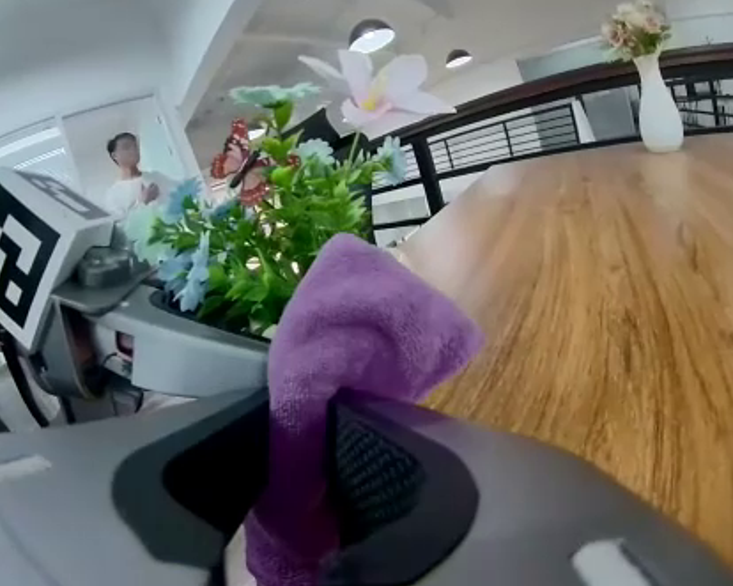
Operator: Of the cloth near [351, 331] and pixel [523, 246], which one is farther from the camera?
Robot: pixel [523, 246]
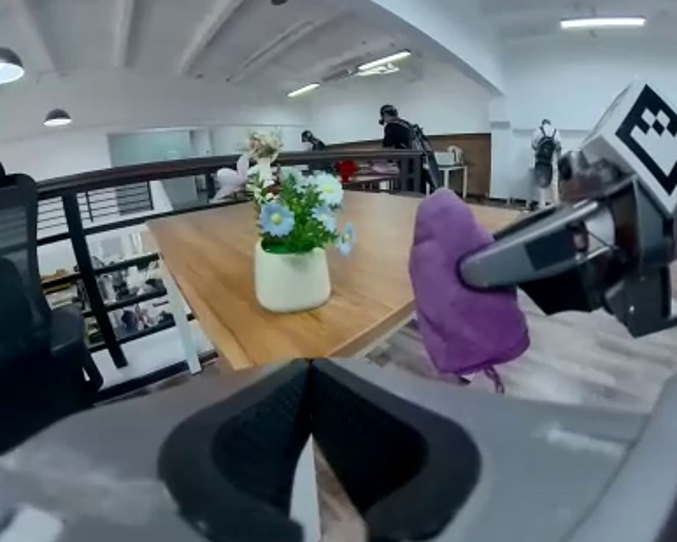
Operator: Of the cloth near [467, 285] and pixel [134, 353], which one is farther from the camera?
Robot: pixel [134, 353]
